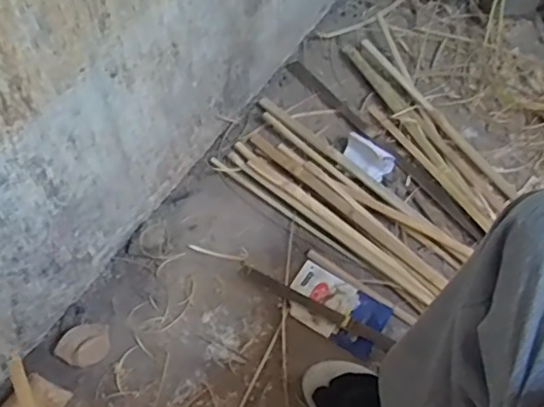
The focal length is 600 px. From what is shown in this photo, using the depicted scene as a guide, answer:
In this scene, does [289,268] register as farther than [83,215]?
Yes

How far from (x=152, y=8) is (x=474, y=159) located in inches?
22.88

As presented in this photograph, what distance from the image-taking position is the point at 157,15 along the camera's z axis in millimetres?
750

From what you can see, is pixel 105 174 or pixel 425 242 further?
pixel 425 242

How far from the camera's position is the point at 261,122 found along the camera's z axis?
106.4 centimetres

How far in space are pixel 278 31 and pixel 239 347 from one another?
560 mm

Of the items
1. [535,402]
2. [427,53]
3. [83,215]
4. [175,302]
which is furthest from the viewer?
[427,53]

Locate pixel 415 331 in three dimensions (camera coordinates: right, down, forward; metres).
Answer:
(0.166, 0.149, 0.686)

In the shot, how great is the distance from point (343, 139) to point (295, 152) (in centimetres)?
8.6

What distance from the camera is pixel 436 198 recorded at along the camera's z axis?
96.0cm

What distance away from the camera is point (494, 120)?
1046mm

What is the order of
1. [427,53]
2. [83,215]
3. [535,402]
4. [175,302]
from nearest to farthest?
[535,402] < [83,215] < [175,302] < [427,53]

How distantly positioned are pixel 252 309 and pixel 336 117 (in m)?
0.391

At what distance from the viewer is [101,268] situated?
2.925 ft

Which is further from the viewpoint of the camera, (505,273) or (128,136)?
(128,136)

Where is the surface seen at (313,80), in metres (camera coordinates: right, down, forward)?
(0.077, -0.229, 1.114)

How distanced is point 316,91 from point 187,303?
0.459 metres

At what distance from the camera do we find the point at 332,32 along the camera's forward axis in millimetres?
1194

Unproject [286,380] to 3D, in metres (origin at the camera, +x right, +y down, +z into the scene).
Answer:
(0.019, 0.242, 0.815)

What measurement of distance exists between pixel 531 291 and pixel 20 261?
57.9 cm

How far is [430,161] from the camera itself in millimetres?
989

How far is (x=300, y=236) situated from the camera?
935 millimetres

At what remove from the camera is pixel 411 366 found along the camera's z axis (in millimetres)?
695
